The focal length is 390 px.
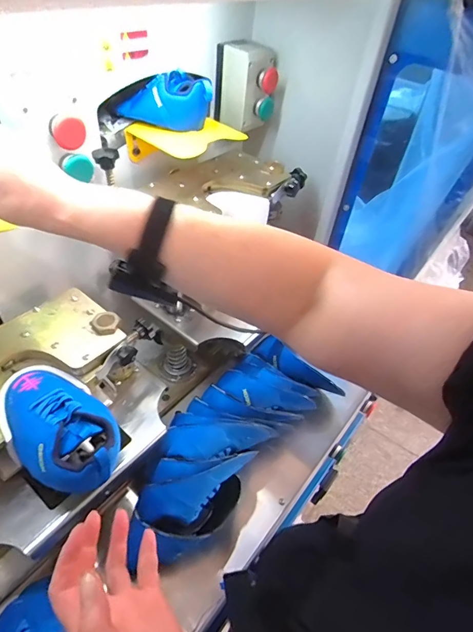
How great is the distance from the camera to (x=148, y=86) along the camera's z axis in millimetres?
587

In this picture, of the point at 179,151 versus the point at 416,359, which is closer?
the point at 416,359

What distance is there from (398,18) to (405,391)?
55.3 centimetres

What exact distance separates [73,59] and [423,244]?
596 millimetres

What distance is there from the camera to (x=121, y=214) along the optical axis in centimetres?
31.4

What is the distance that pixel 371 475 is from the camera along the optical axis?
4.988ft

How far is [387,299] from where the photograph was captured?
0.983 ft

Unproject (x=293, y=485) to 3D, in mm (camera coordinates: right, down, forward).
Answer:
(195, 583, 1328)

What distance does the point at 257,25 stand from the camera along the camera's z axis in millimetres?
674

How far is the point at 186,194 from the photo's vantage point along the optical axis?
0.599 m

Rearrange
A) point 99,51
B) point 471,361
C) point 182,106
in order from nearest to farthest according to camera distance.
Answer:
point 471,361
point 99,51
point 182,106

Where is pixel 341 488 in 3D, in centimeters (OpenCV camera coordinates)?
(40.5, 66.6, 149.0)

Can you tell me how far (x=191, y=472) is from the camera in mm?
541

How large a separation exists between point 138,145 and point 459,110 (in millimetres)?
487

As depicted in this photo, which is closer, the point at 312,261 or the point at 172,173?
the point at 312,261

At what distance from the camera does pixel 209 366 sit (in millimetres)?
787

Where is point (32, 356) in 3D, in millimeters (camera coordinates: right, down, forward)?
(-272, 54, 515)

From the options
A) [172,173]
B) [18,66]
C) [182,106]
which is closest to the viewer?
[18,66]

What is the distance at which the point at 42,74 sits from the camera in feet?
1.509

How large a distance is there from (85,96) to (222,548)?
0.905 m

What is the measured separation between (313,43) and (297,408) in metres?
0.613

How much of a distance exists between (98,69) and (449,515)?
61.6 cm

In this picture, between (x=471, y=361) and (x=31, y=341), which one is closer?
(x=471, y=361)
